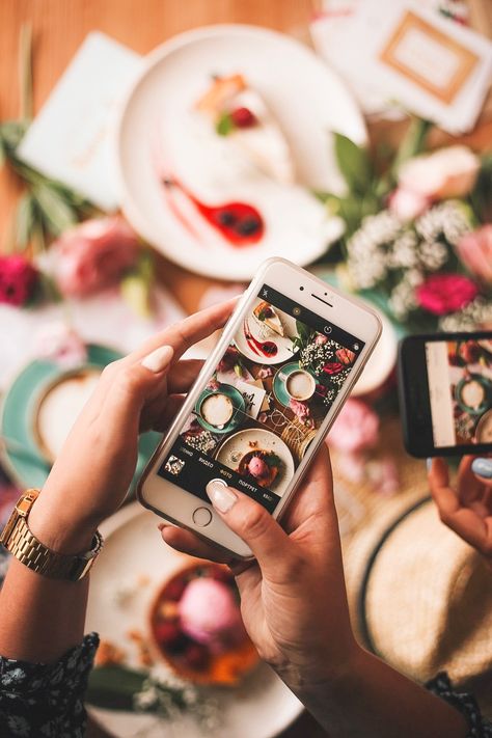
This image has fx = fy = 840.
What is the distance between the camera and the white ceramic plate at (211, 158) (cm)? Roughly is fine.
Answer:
81
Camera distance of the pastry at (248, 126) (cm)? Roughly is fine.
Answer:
80
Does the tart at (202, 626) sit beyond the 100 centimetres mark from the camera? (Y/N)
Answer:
N
